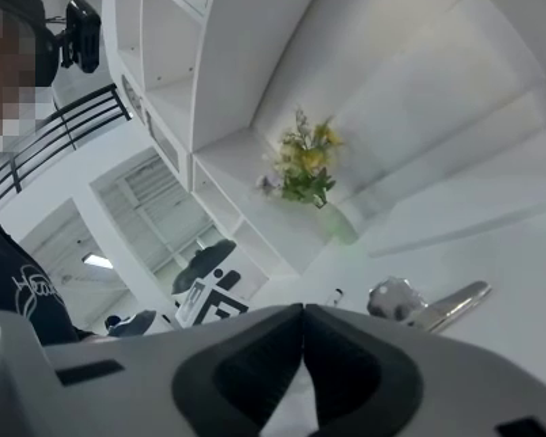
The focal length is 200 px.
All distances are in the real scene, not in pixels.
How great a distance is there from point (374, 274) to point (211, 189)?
751 mm

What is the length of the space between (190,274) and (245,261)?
334mm

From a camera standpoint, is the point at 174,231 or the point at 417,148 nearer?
the point at 417,148

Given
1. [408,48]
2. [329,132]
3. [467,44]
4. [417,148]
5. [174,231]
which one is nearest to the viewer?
[467,44]

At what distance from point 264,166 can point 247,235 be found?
32.6cm

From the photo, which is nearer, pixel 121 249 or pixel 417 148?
pixel 417 148

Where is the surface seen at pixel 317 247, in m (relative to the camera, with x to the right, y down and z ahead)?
(0.146, 0.099, 0.671)

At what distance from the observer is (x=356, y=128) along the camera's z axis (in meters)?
0.448

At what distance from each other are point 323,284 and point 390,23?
1.874 feet

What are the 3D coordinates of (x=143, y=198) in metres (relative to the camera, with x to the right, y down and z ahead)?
(-1.988, -0.274, 2.939)

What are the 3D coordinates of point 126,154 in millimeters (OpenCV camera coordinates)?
(-1537, -636, 1898)

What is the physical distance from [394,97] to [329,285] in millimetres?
434

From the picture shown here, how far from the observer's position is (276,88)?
0.545 m

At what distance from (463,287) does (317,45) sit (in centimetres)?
54.6

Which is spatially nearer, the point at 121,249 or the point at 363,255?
the point at 363,255

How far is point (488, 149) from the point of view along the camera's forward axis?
0.242 m

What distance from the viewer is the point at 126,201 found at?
2.683m

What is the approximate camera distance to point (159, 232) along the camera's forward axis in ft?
12.058

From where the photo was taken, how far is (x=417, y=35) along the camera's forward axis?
229 mm

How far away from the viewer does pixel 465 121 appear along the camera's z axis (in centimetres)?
25.6

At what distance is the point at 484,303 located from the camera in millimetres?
127

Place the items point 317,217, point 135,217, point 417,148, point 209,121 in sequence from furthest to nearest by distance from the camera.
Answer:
1. point 135,217
2. point 317,217
3. point 209,121
4. point 417,148

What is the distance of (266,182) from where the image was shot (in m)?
0.536
